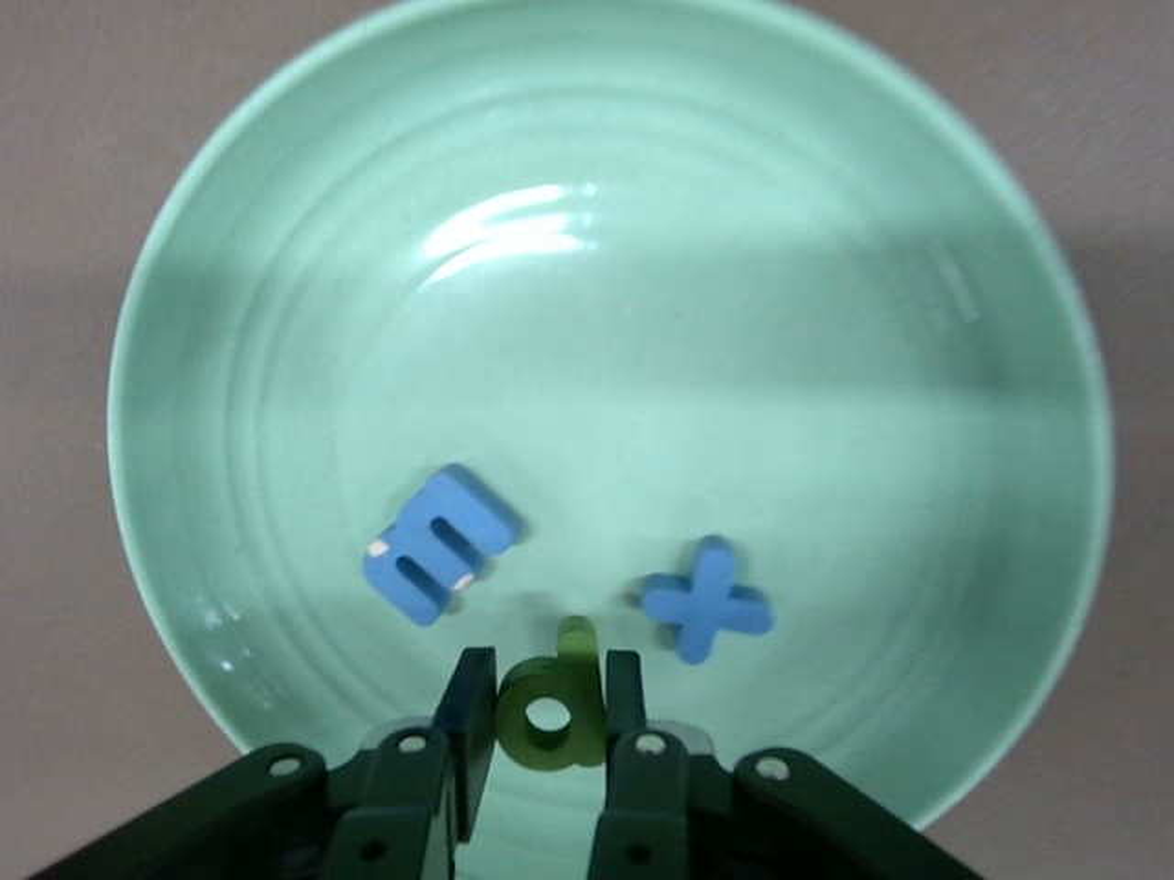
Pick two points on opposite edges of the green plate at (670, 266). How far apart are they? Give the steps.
True size ≈ 18.9 cm
Opposite edges: (118, 334), (1108, 442)
Size in the image = √((1108 - 118)² + (442 - 334)²) = 996 px
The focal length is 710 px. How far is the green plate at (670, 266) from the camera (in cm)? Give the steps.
Distance = focal length × true size / size in the image = 710 × 18.9 / 996 = 13.5 cm
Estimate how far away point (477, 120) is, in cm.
14.1
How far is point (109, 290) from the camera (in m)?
0.169
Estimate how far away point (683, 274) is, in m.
0.148
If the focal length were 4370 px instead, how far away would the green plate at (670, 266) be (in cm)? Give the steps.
Distance = focal length × true size / size in the image = 4370 × 18.9 / 996 = 82.9 cm
